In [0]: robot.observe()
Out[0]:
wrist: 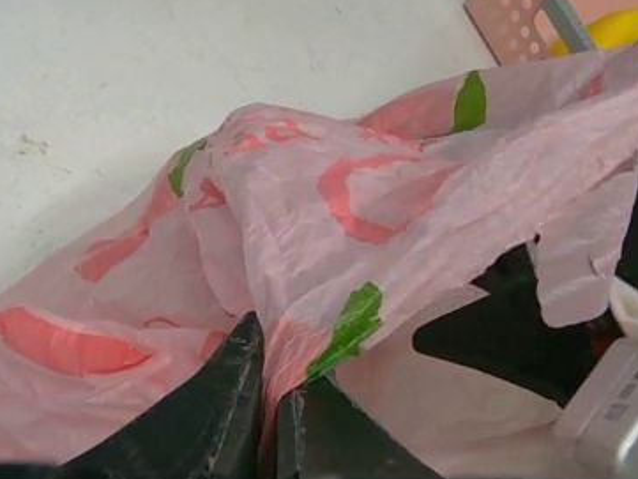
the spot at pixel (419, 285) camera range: 12.7 cm.
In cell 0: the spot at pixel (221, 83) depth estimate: 48.7 cm.
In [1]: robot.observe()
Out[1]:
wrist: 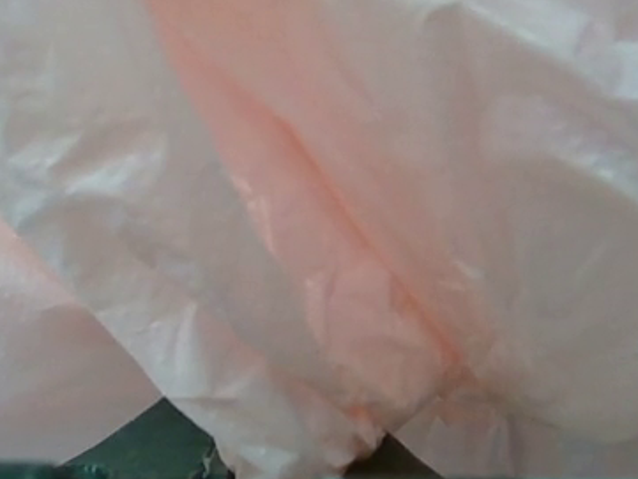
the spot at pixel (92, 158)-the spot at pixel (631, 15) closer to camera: The spot at pixel (92, 158).
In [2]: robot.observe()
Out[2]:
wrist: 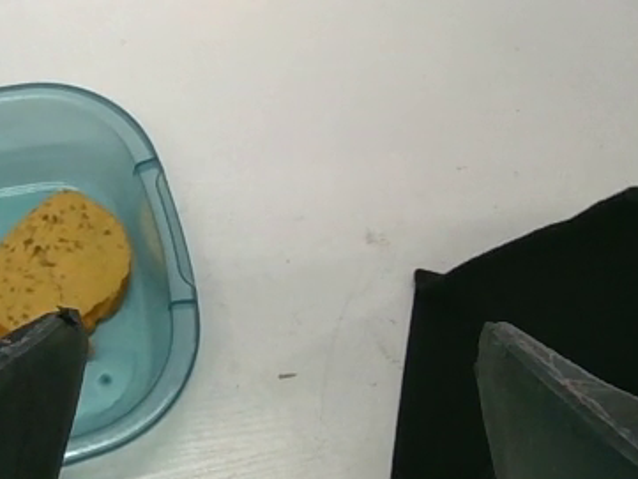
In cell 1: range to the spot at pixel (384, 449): 8.4 cm.
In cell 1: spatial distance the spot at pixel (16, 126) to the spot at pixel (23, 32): 0.9 cm.
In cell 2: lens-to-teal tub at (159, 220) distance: 48.9 cm.
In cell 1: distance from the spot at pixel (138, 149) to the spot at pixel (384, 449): 4.2 cm.
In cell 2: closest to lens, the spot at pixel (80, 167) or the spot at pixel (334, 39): The spot at pixel (80, 167).
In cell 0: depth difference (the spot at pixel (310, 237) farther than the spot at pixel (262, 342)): 2.2 cm.
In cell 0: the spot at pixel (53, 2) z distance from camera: 45.8 cm.
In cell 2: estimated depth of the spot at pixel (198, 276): 56.3 cm.
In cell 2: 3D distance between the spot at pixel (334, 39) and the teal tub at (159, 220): 27.0 cm.
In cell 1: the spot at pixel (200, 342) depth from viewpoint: 8.0 cm.
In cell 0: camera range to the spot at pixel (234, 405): 9.7 cm.
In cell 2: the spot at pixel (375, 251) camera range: 59.6 cm.
